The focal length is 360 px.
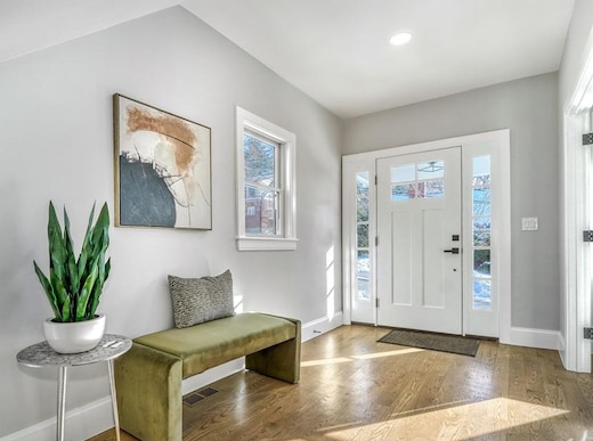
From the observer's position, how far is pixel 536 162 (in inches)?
131

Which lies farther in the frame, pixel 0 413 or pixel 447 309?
pixel 447 309

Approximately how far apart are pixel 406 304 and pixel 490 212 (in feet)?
4.07

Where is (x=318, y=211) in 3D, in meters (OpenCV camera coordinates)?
(0.23, -0.09, 3.83)

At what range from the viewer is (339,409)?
2030mm

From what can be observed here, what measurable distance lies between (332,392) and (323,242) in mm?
1824

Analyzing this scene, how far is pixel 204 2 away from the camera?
2.34m

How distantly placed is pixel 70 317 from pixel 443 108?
3.71 m

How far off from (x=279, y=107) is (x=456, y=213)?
6.53 feet

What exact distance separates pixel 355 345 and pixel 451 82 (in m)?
2.62

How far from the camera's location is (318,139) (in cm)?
390

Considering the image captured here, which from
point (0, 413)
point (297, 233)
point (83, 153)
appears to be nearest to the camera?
point (0, 413)

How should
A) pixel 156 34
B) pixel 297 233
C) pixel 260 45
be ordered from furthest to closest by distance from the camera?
pixel 297 233 → pixel 260 45 → pixel 156 34

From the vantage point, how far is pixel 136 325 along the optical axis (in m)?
2.00

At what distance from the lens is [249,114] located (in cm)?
292

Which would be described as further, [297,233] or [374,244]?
[374,244]

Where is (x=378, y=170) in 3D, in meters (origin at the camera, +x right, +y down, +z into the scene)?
(0.90, -0.55, 4.08)

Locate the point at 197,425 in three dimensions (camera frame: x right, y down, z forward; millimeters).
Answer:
(-513, 1067, 1845)

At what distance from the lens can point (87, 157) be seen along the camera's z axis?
6.01 ft

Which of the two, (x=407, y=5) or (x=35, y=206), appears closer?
(x=35, y=206)

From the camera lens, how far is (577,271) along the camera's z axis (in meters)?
2.60

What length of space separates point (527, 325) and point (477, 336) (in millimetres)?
438

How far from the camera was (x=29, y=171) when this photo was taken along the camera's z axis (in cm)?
161
